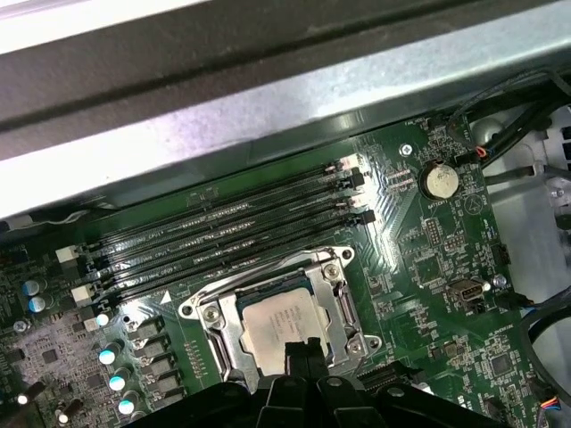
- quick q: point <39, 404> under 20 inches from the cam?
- yes
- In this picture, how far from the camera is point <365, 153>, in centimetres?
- Roughly 20.3 centimetres.
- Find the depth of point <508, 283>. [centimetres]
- The camera is 21.8 centimetres from point <508, 283>.
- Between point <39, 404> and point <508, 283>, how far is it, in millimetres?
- They're about 277 millimetres apart.
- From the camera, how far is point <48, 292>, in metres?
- I'd estimate 0.184 metres.
